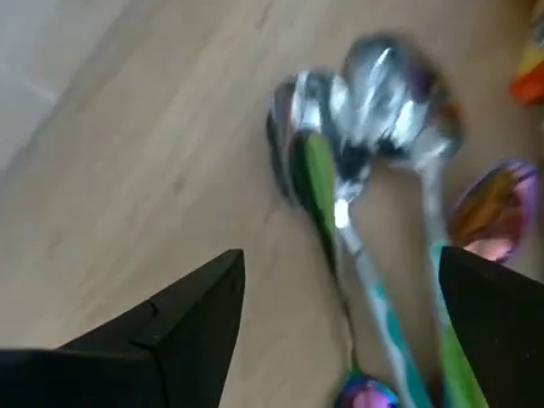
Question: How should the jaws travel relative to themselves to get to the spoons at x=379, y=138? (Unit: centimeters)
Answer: Right by 1.8 centimeters, up by 2.4 centimeters, forward by 4.6 centimeters.

